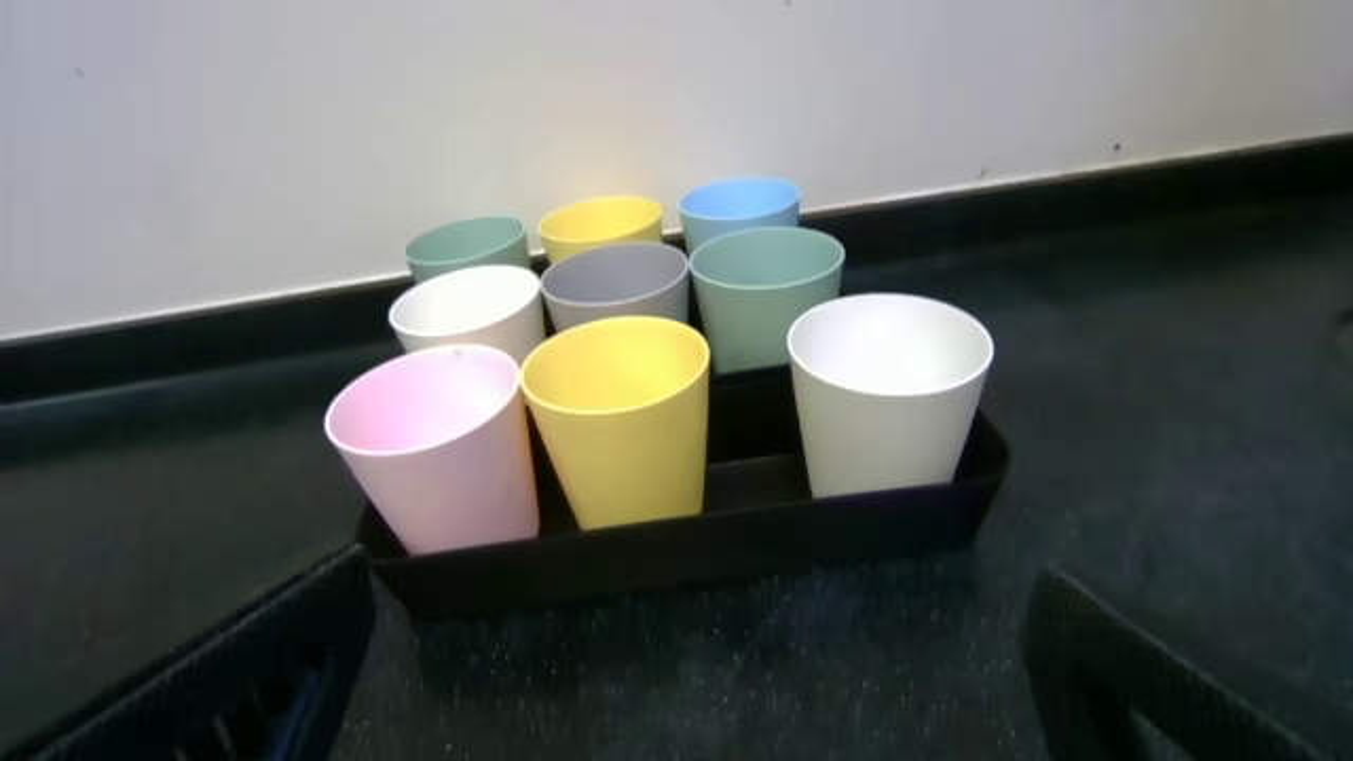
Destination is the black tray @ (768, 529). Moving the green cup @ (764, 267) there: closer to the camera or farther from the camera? closer
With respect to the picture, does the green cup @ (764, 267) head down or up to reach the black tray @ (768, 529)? down
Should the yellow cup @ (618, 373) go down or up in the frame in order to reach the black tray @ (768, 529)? down
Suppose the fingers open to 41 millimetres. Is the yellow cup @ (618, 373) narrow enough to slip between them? no
